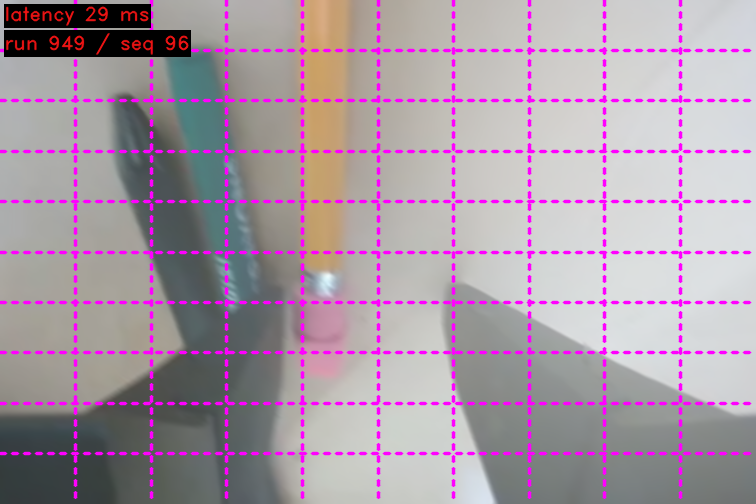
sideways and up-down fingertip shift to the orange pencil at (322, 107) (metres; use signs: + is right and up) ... (-0.009, +0.044)
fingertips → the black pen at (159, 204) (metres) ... 0.047
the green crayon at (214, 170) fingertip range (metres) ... 0.044
